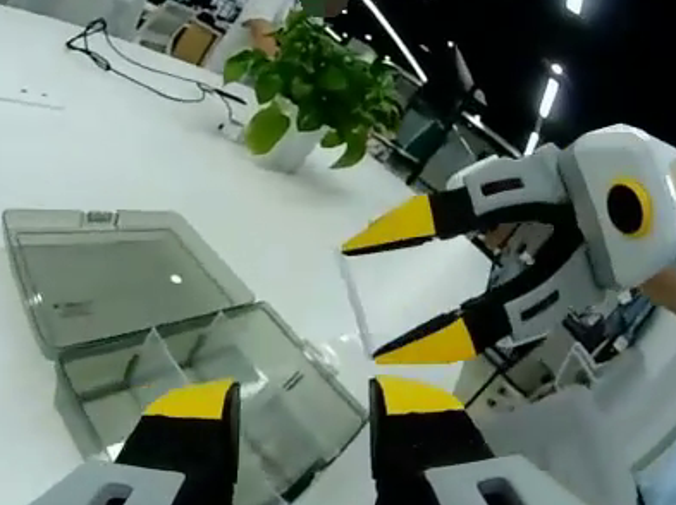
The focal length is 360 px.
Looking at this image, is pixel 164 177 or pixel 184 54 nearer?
pixel 164 177

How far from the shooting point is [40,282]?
155 millimetres

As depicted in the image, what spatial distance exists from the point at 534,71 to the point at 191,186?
16.862 ft

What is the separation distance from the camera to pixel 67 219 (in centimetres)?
20.2

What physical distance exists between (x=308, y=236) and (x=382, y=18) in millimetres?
5616

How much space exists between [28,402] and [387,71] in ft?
2.42

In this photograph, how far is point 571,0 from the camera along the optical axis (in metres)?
1.73

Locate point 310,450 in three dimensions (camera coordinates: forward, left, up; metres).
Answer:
(0.191, 0.013, -0.117)

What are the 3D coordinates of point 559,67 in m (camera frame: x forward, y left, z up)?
(3.531, -2.887, 2.225)

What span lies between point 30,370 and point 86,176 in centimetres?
22.7

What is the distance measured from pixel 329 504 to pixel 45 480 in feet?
0.57

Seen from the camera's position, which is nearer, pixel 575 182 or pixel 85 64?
pixel 575 182

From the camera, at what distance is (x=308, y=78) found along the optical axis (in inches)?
23.25

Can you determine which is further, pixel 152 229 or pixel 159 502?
pixel 152 229

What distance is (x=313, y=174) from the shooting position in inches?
33.16

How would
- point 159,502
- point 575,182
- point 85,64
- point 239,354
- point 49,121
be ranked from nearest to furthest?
point 159,502
point 575,182
point 239,354
point 49,121
point 85,64

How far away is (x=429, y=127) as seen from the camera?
6.747 ft

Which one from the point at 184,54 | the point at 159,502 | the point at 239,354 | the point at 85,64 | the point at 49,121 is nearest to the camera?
the point at 159,502

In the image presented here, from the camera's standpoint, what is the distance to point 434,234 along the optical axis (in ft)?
0.55

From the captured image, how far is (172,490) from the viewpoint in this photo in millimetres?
56

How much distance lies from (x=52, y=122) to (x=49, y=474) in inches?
15.15

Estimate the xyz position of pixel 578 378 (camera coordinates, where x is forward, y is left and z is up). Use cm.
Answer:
(201.7, -168.9, -90.5)

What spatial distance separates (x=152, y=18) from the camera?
2025 mm
